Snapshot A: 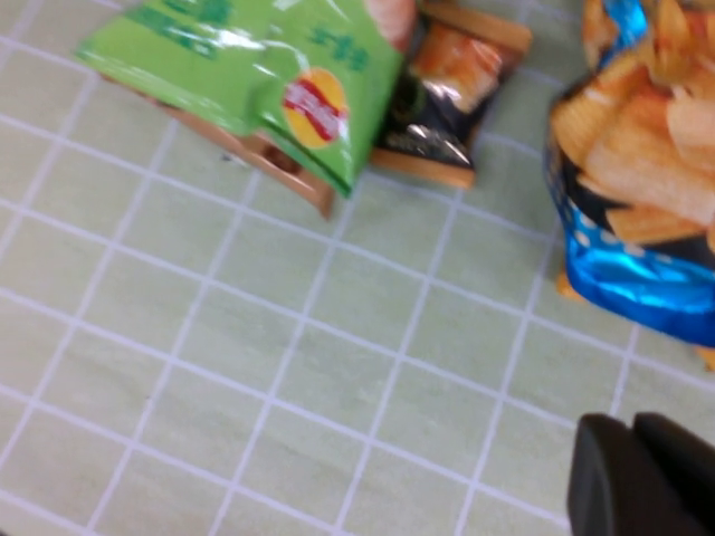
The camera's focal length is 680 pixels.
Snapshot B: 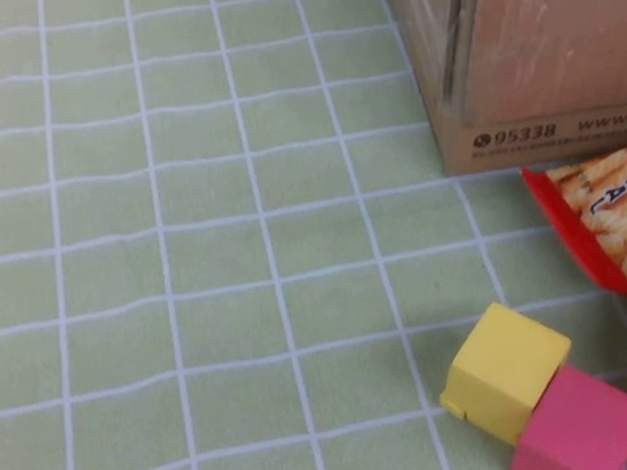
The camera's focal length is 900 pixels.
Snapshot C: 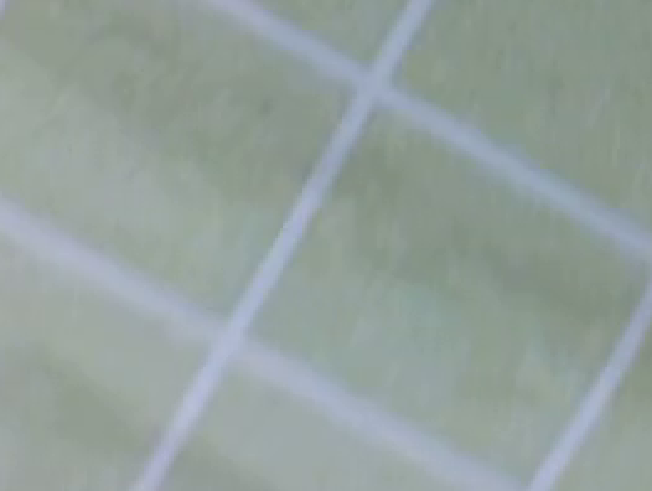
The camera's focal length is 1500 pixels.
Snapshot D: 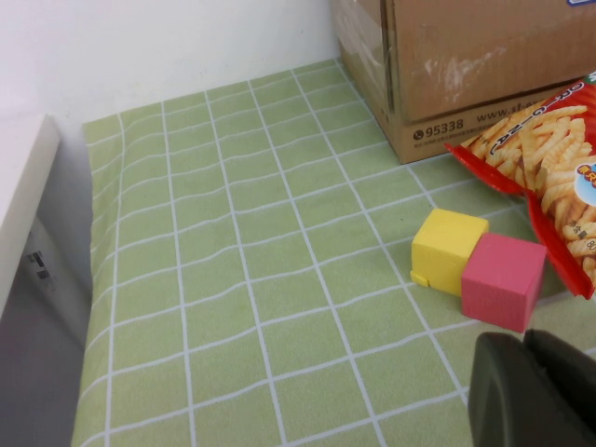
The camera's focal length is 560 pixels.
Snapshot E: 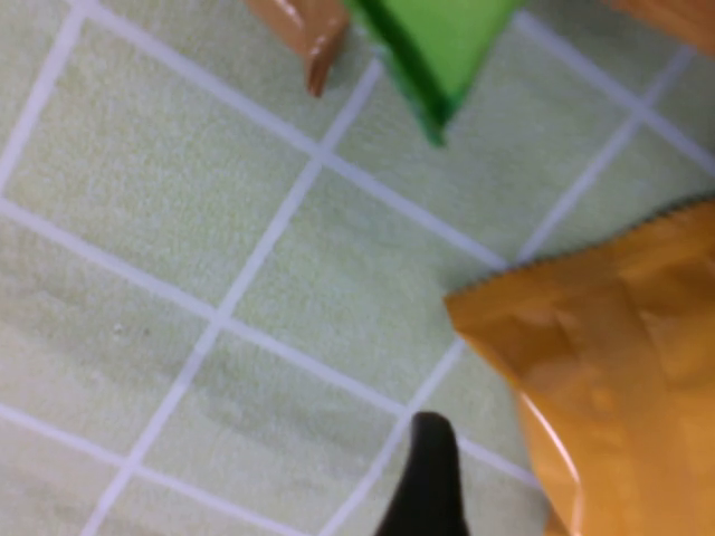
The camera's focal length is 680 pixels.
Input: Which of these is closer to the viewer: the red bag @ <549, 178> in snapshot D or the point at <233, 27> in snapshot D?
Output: the red bag @ <549, 178> in snapshot D
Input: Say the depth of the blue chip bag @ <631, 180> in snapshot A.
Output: 26.1 centimeters
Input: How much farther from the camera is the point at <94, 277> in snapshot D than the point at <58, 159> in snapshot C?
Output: 23.6 centimeters
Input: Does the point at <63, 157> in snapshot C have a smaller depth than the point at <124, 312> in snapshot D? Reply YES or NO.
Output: YES
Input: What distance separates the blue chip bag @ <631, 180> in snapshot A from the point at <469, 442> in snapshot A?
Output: 13.0 centimeters
